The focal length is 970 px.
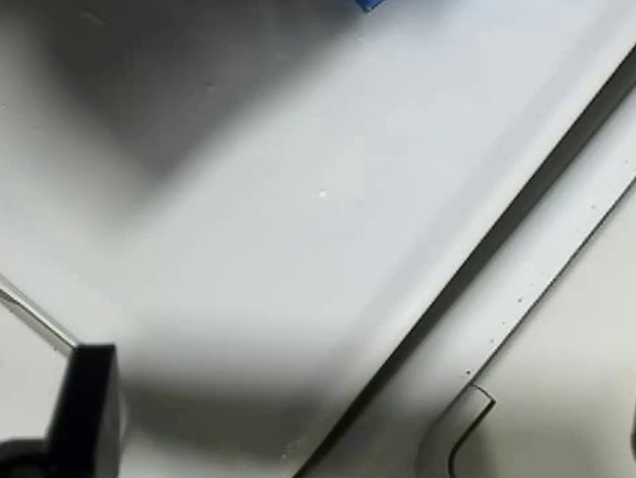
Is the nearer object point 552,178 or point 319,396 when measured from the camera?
point 319,396

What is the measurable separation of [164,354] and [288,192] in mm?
104

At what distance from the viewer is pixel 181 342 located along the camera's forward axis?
1.576 ft

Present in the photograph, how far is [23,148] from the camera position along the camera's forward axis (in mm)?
479

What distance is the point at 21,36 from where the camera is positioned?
0.490 meters

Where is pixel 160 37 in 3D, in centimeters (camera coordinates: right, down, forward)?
(-8.3, -10.5, 50.3)

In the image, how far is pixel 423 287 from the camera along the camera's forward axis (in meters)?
0.508

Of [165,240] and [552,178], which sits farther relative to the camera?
[552,178]

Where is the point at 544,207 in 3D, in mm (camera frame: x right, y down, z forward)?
(116, -16, 525)

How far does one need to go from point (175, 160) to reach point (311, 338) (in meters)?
0.114

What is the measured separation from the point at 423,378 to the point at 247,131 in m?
0.156

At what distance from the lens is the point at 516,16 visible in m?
0.541

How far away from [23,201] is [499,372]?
0.257 meters

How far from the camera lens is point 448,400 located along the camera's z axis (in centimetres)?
50.7

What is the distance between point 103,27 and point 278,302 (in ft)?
0.556

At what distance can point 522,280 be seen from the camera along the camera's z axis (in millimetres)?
519

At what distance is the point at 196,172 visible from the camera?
49.4cm

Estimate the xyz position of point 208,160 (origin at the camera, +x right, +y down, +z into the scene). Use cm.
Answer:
(-5.7, -4.0, 49.6)

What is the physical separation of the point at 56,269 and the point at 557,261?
10.17 inches

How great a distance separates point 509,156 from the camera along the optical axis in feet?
1.727
